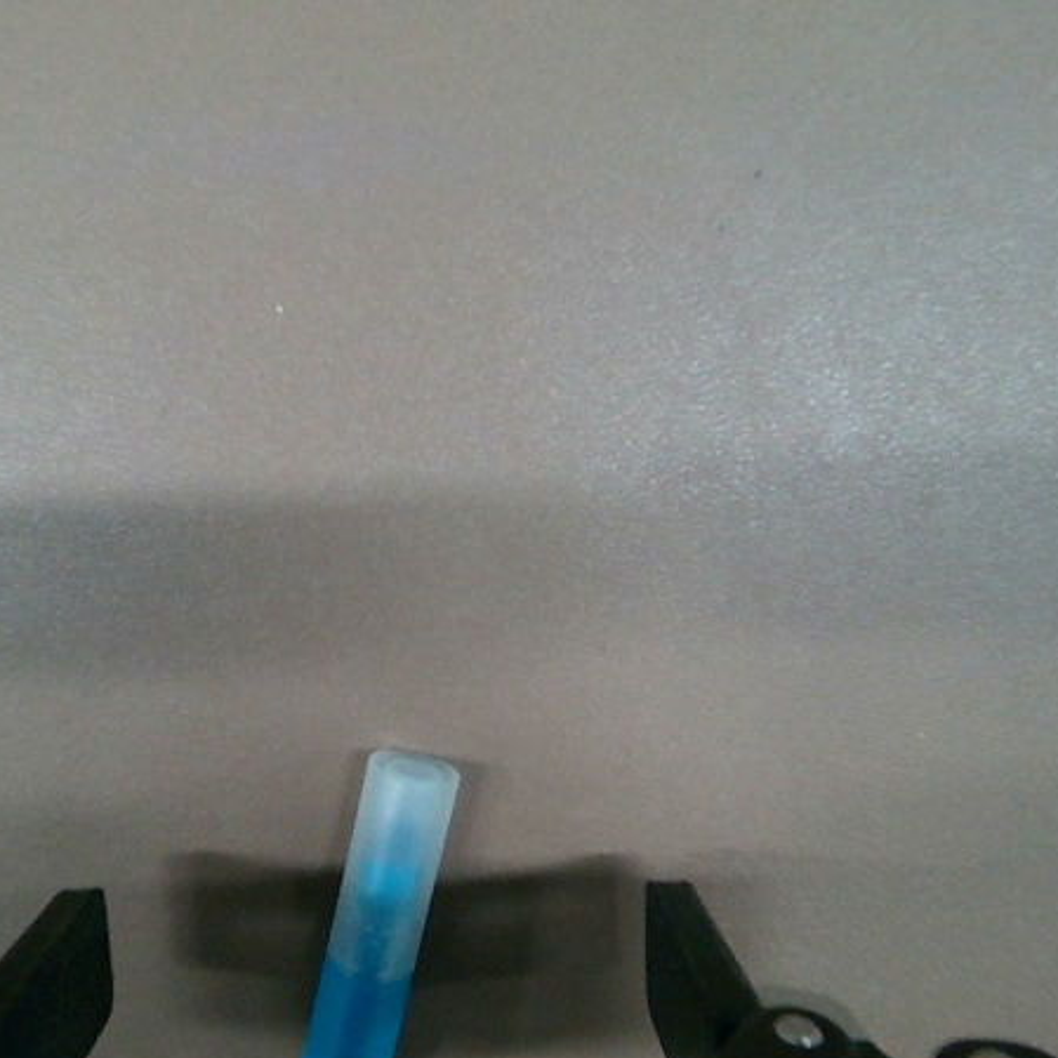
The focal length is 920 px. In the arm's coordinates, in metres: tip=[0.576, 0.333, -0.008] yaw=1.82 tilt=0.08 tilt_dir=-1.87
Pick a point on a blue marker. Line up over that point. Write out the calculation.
Blue marker: at (371, 967)
Where the gripper would land: (379, 901)
Offset right in the image ≈ 0.001 m
Offset up in the image ≈ -0.004 m
Image right, in the arm's axes = (cos(yaw), sin(yaw)) = (cos(1.82), sin(1.82)) = (-0.247, 0.969)
Image up, in the arm's axes = (-sin(yaw), cos(yaw)) = (-0.969, -0.247)
Move = offset right × image right + offset up × image up = 0.001 × (-0.247, 0.969) + (-0.004) × (-0.969, -0.247) = (0.004, 0.002) m
New position = tip + move = (0.576, 0.333) + (0.004, 0.002) = (0.580, 0.335) m
Distance to move = √(0.004² + 0.002²) = 0.004 m
Already lined up (within 0.02 m)? 0.004 < 0.02, so yes
